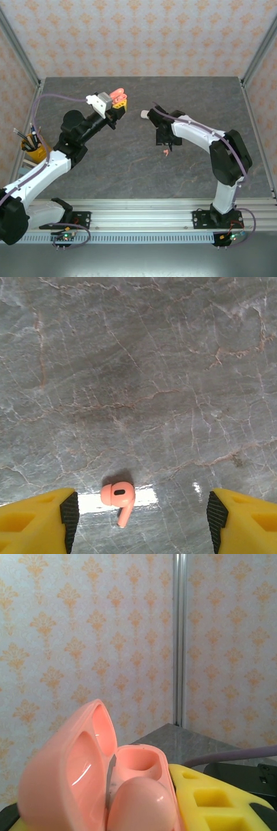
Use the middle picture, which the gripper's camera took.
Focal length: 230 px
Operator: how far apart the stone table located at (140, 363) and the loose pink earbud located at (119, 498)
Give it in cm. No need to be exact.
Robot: 8 cm
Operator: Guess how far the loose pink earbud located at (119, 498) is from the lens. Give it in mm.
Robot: 137 mm
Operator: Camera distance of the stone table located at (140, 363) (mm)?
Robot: 138 mm
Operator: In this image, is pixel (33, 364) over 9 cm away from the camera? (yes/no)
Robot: yes
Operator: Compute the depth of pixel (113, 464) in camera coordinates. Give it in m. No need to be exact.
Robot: 0.15 m
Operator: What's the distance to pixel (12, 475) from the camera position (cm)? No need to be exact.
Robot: 14 cm
